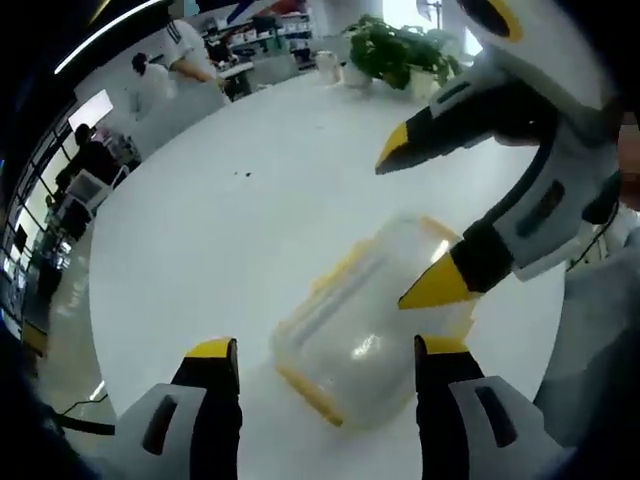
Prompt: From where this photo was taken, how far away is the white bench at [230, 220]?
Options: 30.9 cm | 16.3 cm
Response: 30.9 cm

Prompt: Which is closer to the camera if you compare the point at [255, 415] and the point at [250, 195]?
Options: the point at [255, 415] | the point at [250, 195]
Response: the point at [255, 415]

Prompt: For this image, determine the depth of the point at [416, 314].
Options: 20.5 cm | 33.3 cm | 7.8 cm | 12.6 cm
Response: 20.5 cm

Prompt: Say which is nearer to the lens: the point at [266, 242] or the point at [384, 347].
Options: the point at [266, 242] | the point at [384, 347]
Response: the point at [384, 347]

